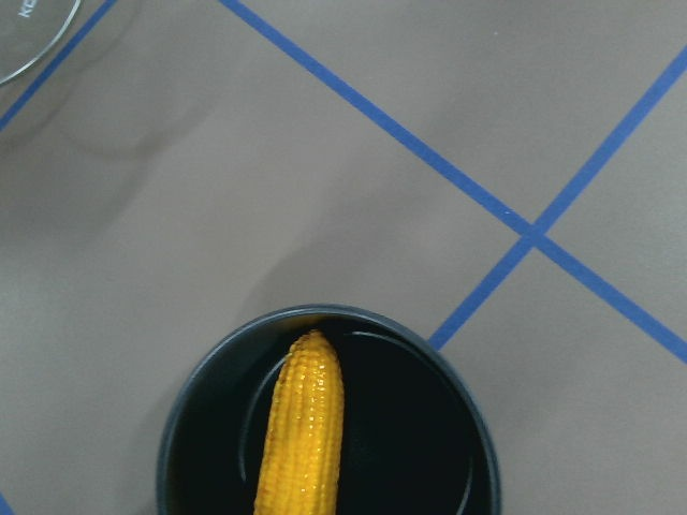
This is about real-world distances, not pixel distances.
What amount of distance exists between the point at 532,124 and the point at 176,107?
27.2 centimetres

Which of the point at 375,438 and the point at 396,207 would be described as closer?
the point at 375,438

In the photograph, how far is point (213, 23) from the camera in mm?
407

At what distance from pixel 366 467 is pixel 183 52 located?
34.9 cm

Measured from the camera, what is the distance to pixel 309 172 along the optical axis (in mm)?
364

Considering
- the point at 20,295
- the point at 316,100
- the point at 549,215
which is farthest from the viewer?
the point at 20,295

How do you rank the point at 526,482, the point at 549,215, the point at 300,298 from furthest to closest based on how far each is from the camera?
1. the point at 300,298
2. the point at 549,215
3. the point at 526,482

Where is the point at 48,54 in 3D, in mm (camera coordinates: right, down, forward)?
(-262, -179, 438)

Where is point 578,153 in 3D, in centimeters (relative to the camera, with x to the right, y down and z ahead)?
(15.4, -6.7, 32.5)

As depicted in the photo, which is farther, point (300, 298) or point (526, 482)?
point (300, 298)

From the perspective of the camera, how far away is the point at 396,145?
0.353m

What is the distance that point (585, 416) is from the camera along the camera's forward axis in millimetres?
297

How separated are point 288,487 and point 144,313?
17.2 centimetres

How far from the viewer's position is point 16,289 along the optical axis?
40.0 cm

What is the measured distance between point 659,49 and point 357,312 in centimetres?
26.9

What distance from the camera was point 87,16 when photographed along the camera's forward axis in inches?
17.19

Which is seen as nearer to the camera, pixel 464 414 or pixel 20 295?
pixel 464 414

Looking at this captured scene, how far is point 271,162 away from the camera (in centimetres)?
37.2

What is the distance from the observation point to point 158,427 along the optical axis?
35.3cm

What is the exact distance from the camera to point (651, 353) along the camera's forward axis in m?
0.295

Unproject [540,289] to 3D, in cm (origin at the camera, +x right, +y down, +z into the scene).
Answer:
(12.5, 2.1, 31.5)

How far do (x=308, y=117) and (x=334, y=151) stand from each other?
3.5 centimetres

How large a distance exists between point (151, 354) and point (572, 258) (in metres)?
0.299
